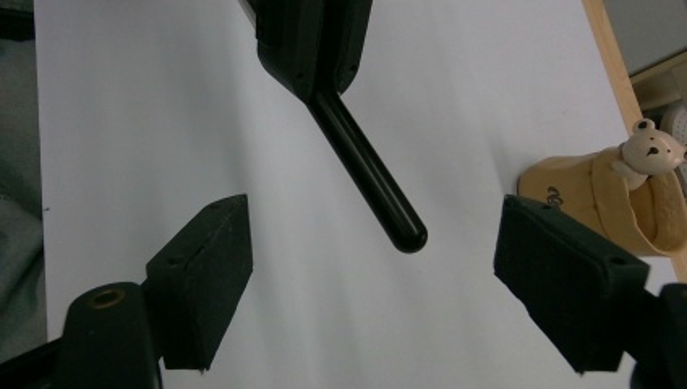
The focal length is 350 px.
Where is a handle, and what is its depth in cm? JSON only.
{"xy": [388, 201], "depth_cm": 11.3}
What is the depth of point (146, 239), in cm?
17.3
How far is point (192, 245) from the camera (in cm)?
7.3
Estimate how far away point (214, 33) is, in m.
0.213
